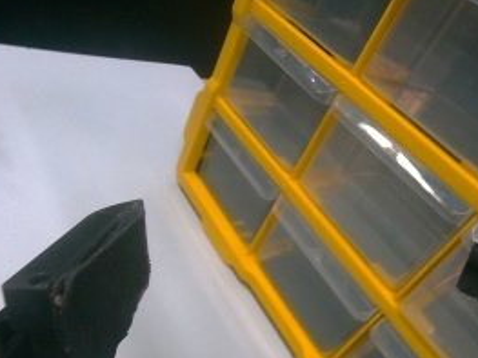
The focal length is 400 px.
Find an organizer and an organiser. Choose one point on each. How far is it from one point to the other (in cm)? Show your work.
Organizer: pixel (409, 102), depth ≈ 24.3 cm
Organiser: pixel (329, 304), depth ≈ 31.2 cm
Difference across the image ≈ 14.8 cm
Depth difference = 31.2 − 24.3 = 6.9 cm
Total distance = √(difference across the image² + depth difference²) = √(14.8² + 6.9²) = 16.3 cm
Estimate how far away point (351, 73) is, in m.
0.269
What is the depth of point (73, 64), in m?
0.544
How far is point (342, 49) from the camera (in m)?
0.275
